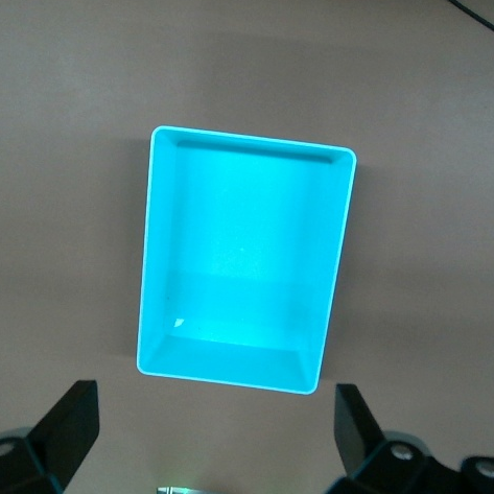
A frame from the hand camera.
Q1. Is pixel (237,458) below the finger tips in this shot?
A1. yes

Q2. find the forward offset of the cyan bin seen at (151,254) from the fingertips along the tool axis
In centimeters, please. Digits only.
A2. 36.1

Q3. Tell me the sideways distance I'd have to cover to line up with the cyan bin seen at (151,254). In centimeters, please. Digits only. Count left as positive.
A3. 10.8

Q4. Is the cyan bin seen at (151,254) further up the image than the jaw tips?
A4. yes

